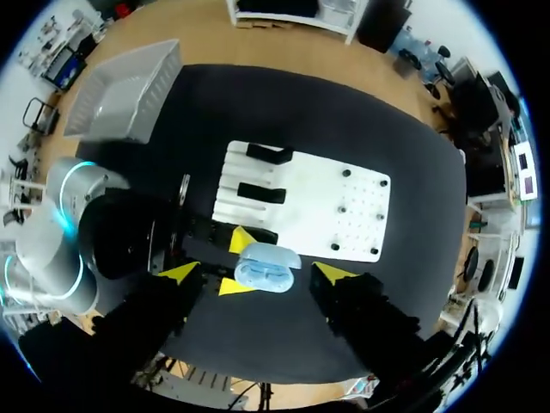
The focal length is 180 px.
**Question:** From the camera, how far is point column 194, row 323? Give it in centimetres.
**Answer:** 26.8

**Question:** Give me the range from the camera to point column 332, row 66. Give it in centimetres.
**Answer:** 110.6

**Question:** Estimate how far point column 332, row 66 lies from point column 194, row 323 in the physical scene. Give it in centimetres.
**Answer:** 171.0

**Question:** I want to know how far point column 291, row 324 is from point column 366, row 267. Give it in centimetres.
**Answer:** 16.8

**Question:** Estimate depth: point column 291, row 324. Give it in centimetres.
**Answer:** 26.8

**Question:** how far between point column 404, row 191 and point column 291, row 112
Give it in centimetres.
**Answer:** 26.7

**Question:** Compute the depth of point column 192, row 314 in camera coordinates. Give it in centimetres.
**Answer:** 27.0

